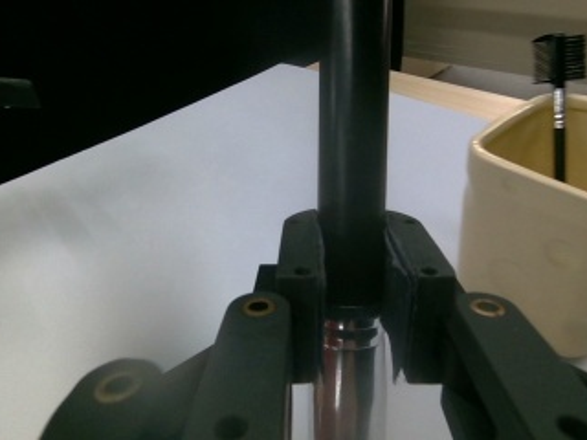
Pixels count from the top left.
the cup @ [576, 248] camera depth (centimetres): 15.8
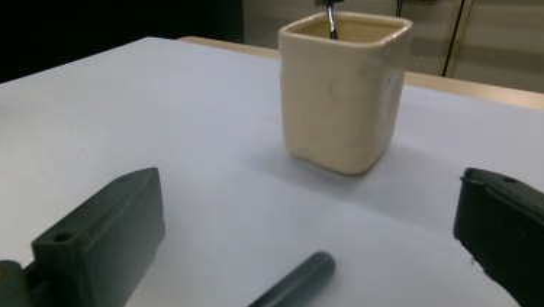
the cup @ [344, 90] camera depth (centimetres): 21.2
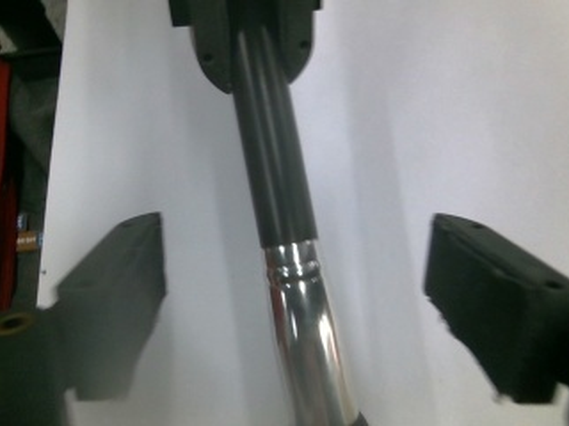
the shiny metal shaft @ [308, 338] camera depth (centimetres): 10.1
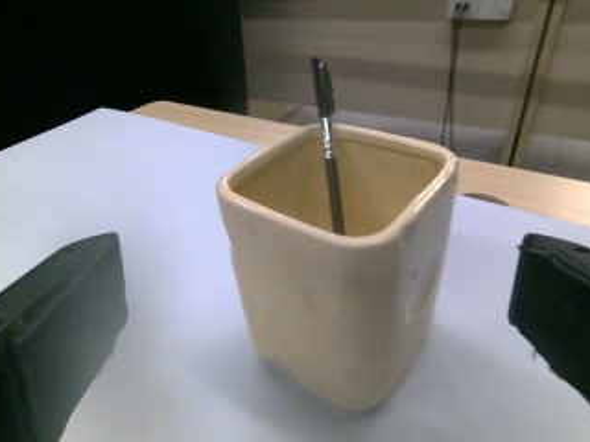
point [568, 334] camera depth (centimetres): 7.6
